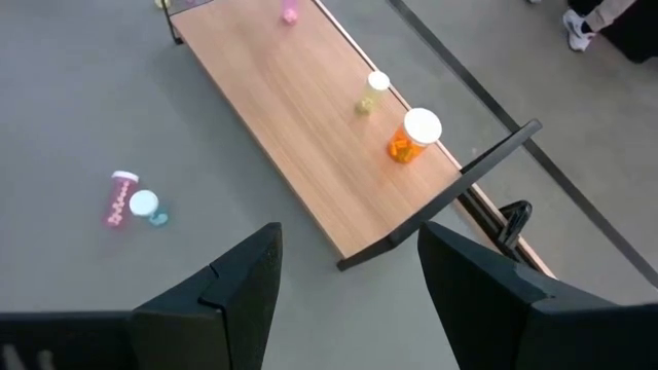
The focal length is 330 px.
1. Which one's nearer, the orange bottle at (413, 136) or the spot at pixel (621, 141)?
The orange bottle at (413, 136).
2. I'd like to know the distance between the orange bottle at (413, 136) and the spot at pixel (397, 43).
Around 57.7 in.
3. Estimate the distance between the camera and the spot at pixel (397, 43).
Around 65.3 in.
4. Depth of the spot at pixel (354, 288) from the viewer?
Around 15.9 in.
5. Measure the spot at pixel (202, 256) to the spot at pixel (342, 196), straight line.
Around 7.0 in.
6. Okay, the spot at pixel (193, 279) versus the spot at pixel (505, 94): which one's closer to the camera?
The spot at pixel (193, 279).
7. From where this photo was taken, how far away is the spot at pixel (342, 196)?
Around 15.7 in.
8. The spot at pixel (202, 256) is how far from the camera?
Around 15.3 in.
